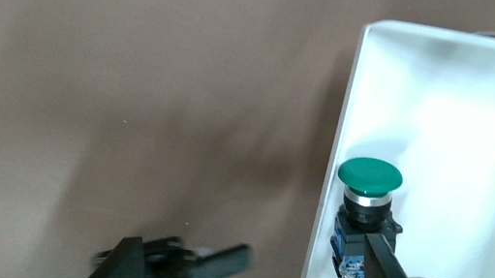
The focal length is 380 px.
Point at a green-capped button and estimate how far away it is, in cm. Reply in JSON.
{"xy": [369, 176], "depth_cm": 22.4}
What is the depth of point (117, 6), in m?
0.29
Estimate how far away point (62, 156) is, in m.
0.32
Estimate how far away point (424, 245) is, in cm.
26.3
